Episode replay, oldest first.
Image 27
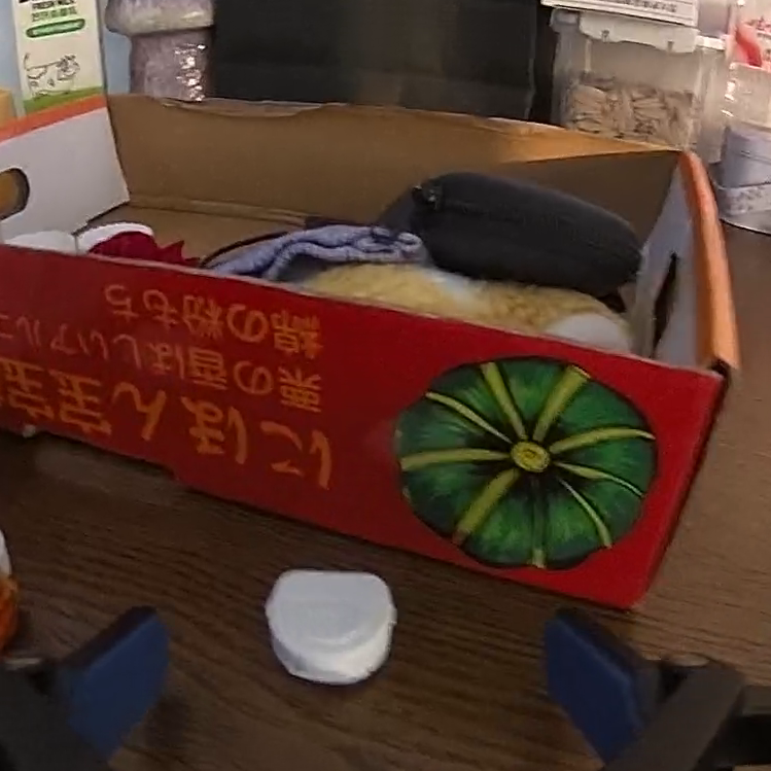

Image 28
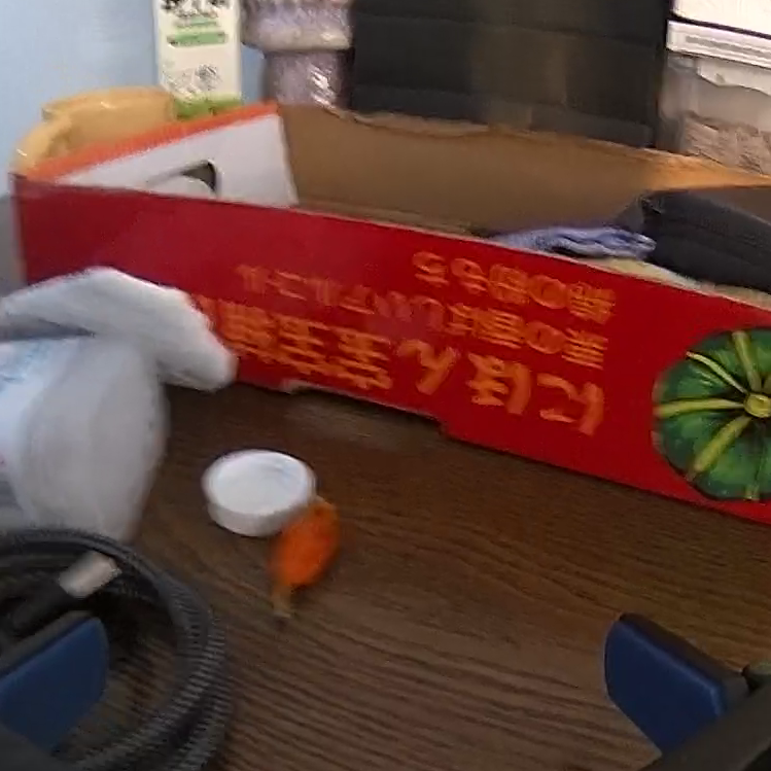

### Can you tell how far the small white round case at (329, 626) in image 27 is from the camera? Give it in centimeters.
Approx. 16 centimeters.

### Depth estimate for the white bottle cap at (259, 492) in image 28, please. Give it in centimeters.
Approx. 22 centimeters.

